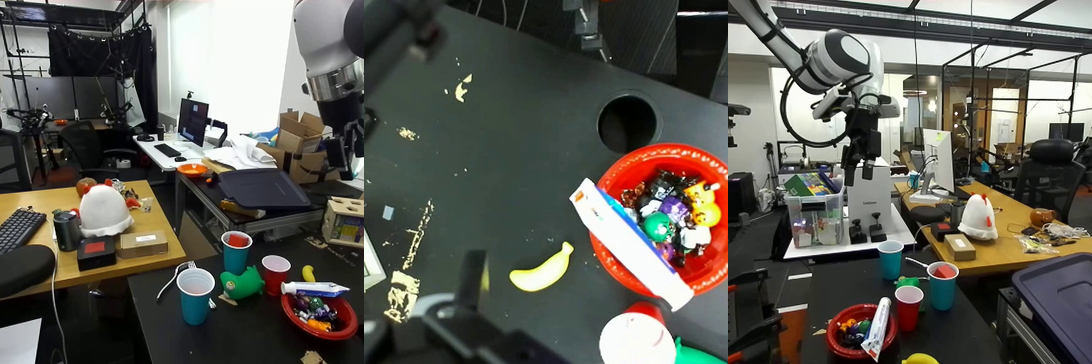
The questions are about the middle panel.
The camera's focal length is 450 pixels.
the tube at [630, 243] max extent	17 centimetres.
the tube at [630, 243]_width	4 centimetres.
true distance the bowl at [725, 241] to the tube at [630, 243]	11 centimetres.
